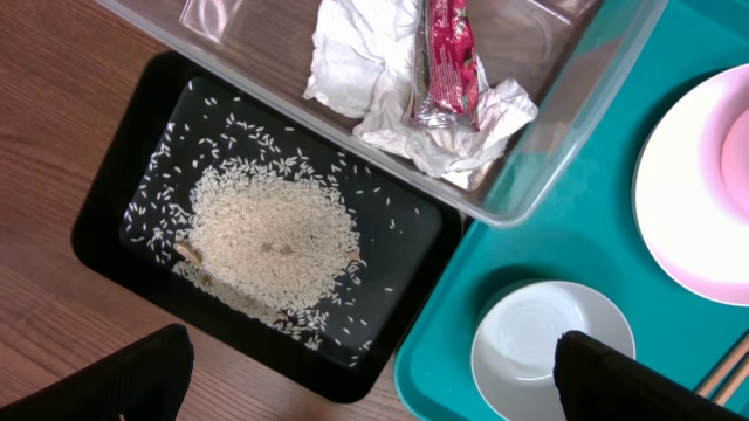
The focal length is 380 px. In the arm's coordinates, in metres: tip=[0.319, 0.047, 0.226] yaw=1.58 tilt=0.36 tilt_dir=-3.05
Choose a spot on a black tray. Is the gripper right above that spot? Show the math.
Black tray: at (342, 381)
Going straight down, the gripper lands at: (382, 225)
Error right in the image ≈ -0.033 m
Error up in the image ≈ -0.136 m
Image right, in the arm's axes = (cos(yaw), sin(yaw)) = (cos(1.58), sin(1.58)) = (-0.009, 1.000)
Image up, in the arm's axes = (-sin(yaw), cos(yaw)) = (-1.000, -0.009)
Move = error right · image right + error up · image up = -0.033 · (-0.009, 1.000) + (-0.136) · (-1.000, -0.009) = (0.136, -0.032) m
Goal = tip + move = (0.319, 0.047) + (0.136, -0.032) = (0.455, 0.015) m
Length of the move = √(0.136² + (-0.032)²) = 0.140 m
Lined up (within 0.02 m)? 0.140 ≥ 0.02, so no
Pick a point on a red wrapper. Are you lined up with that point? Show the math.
Red wrapper: at (442, 103)
Going straight down, the gripper lands at: (382, 225)
Error right in the image ≈ 0.041 m
Error up in the image ≈ 0.093 m
Image right, in the arm's axes = (cos(yaw), sin(yaw)) = (cos(1.58), sin(1.58)) = (-0.009, 1.000)
Image up, in the arm's axes = (-sin(yaw), cos(yaw)) = (-1.000, -0.009)
Move = error right · image right + error up · image up = 0.041 · (-0.009, 1.000) + 0.093 · (-1.000, -0.009) = (-0.093, 0.040) m
Goal = tip + move = (0.319, 0.047) + (-0.093, 0.040) = (0.226, 0.087) m
Length of the move = √((-0.093)² + 0.040²) = 0.101 m
Lined up (within 0.02 m)? 0.101 ≥ 0.02, so no
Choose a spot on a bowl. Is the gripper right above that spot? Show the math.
Bowl: at (552, 308)
Going straight down, the gripper lands at: (382, 225)
Error right in the image ≈ 0.146 m
Error up in the image ≈ -0.068 m
Image right, in the arm's axes = (cos(yaw), sin(yaw)) = (cos(1.58), sin(1.58)) = (-0.009, 1.000)
Image up, in the arm's axes = (-sin(yaw), cos(yaw)) = (-1.000, -0.009)
Move = error right · image right + error up · image up = 0.146 · (-0.009, 1.000) + (-0.068) · (-1.000, -0.009) = (0.067, 0.147) m
Goal = tip + move = (0.319, 0.047) + (0.067, 0.147) = (0.386, 0.194) m
Length of the move = √(0.067² + 0.147²) = 0.162 m
Lined up (within 0.02 m)? 0.162 ≥ 0.02, so no
